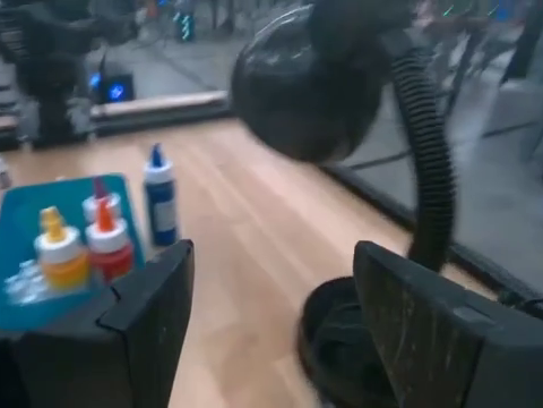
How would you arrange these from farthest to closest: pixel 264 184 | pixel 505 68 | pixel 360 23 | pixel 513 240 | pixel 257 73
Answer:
pixel 505 68, pixel 513 240, pixel 264 184, pixel 257 73, pixel 360 23

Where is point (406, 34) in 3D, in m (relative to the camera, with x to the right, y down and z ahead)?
(0.076, -0.096, 0.216)

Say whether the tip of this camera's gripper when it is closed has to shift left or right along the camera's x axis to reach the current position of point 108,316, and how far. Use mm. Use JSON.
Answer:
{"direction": "left", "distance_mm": 28}

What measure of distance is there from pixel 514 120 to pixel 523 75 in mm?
446

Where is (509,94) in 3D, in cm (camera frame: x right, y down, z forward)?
(187.9, -86.7, 308.3)

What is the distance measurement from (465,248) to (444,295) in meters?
0.410

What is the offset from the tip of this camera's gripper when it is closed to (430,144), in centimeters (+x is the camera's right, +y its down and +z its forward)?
(8.2, -5.0, 8.8)

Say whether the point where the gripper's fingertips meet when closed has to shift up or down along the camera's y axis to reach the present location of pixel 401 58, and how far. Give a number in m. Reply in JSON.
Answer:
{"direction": "up", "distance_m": 0.100}

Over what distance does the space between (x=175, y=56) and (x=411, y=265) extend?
3.607m

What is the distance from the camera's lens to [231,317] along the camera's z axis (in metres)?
0.339

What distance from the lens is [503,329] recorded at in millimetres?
63

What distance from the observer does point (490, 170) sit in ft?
8.590

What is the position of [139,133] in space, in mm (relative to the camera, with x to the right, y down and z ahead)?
(-253, -136, 681)

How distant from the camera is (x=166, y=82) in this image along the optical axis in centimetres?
267.2

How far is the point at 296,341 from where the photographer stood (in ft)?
1.047

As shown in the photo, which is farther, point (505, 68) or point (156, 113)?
point (505, 68)

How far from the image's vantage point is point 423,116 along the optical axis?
201mm

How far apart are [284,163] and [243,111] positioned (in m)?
0.338

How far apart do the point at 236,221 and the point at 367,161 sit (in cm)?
223.0

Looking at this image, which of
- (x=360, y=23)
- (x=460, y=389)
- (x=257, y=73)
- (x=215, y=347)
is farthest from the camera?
(x=215, y=347)

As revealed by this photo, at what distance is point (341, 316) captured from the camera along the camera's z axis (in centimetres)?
30.9

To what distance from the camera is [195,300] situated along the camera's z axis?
13.82 inches

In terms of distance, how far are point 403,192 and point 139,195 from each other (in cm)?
199.3

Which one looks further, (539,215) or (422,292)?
(539,215)

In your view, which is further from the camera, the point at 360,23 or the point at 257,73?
the point at 257,73

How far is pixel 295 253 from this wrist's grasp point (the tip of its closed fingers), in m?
0.322

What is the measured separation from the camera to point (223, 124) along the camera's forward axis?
0.747 m
